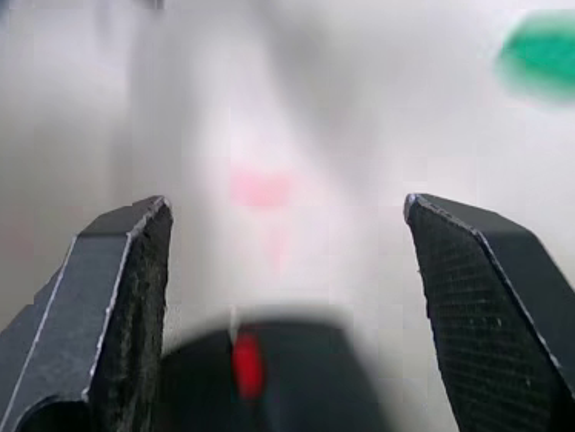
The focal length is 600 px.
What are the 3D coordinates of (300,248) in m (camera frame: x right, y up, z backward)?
(0.003, -0.009, -0.183)

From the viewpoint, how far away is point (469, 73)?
0.23 metres

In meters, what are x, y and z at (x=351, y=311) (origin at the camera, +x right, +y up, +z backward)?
(0.017, -0.025, -0.164)

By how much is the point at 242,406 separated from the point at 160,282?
0.149 feet

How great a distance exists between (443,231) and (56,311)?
2.11 inches

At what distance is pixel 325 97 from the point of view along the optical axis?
231 mm

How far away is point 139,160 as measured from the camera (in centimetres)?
21.5

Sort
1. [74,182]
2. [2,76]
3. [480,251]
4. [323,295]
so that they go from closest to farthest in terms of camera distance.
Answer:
1. [480,251]
2. [323,295]
3. [74,182]
4. [2,76]

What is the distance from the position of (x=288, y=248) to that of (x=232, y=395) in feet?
0.21

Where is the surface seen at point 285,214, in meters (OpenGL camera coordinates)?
(-0.001, 0.001, -0.193)

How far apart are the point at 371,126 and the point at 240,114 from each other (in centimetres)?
5.0

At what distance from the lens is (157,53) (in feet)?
0.86

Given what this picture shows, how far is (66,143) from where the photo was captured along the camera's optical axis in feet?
0.74

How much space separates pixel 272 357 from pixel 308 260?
0.05m

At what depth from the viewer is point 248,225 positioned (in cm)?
19.1

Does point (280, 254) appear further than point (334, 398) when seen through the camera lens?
Yes

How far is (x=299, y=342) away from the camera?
0.14 m

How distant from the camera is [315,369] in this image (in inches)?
5.34

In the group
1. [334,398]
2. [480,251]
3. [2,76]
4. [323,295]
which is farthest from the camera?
[2,76]

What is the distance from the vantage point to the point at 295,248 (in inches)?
7.22

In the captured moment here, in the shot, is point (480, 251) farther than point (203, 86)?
No

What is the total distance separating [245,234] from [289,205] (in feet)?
0.06

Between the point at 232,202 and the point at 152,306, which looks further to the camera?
the point at 232,202
